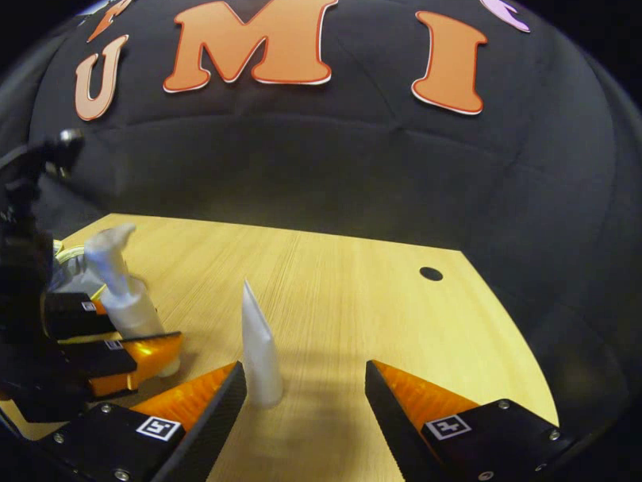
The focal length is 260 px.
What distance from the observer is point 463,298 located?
1.427 ft

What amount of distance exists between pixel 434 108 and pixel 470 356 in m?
0.481

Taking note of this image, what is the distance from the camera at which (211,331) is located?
0.317 m

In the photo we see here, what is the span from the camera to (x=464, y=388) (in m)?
0.247

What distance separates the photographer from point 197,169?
542 mm

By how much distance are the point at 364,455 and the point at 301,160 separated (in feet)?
1.792

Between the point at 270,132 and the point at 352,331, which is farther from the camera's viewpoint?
the point at 270,132

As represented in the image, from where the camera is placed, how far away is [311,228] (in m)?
0.631

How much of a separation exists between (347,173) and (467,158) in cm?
26.0

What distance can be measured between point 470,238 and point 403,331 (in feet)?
1.257

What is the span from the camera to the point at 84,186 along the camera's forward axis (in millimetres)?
566

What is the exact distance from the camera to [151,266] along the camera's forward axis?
0.443 metres

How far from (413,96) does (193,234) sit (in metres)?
0.582

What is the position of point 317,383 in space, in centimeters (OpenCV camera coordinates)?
(0.0, 17.9, 25.5)

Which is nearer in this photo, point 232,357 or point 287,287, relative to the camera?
point 232,357

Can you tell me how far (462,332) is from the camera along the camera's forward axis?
0.350 metres

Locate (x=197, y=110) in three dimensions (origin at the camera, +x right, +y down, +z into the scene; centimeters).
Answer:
(-24.1, -31.9, 44.2)

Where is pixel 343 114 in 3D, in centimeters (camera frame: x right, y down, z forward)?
(4.7, -26.9, 44.0)

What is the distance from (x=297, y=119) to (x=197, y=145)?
0.227m

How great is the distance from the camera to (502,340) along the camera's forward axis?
333 mm

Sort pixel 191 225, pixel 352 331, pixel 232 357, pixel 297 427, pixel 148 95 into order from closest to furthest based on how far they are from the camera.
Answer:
pixel 297 427, pixel 232 357, pixel 352 331, pixel 148 95, pixel 191 225

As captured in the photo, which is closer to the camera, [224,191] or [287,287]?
[287,287]

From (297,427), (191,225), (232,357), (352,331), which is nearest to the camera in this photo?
(297,427)
